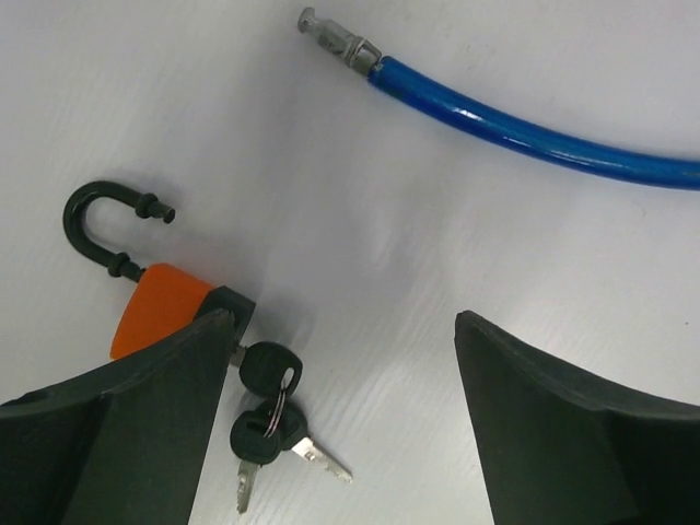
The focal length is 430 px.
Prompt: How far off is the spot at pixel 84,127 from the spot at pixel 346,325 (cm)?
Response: Looks like 13.0 cm.

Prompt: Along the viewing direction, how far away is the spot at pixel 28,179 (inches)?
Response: It's 6.6 in away.

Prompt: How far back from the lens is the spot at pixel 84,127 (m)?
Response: Roughly 0.164 m from the viewpoint.

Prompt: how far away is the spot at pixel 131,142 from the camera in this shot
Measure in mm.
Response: I'd say 165 mm.

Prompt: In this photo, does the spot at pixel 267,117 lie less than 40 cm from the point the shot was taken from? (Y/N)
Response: Y.

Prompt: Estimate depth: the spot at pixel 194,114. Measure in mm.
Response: Depth: 164 mm.

